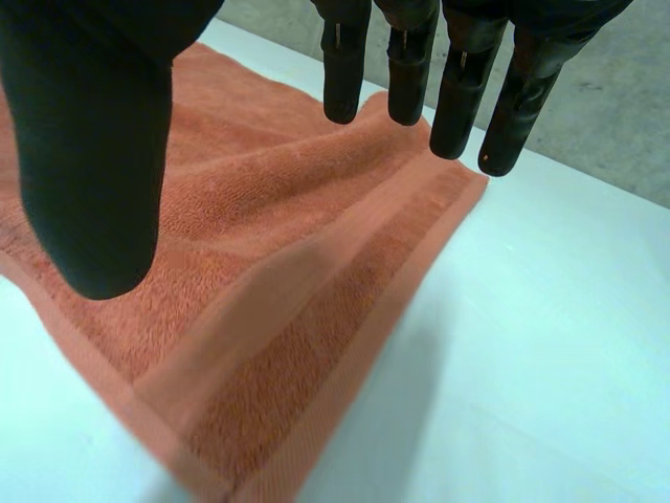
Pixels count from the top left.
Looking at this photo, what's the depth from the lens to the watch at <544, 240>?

This photo doesn't show any watch.

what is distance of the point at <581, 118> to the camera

588 mm.

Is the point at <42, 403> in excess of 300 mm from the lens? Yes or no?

No.

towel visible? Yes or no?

Yes.

